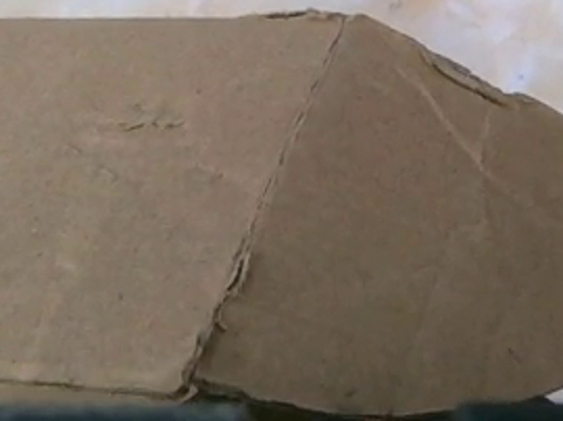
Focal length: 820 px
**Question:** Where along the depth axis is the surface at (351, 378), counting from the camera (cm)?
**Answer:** It's about 8.9 cm away.

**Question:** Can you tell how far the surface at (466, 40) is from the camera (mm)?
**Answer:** Somewhere near 342 mm.

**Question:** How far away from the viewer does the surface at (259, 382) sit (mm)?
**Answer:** It's 87 mm away.

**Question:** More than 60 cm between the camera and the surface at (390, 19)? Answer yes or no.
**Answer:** No.

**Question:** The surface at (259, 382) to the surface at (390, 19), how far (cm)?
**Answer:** ~29.3 cm

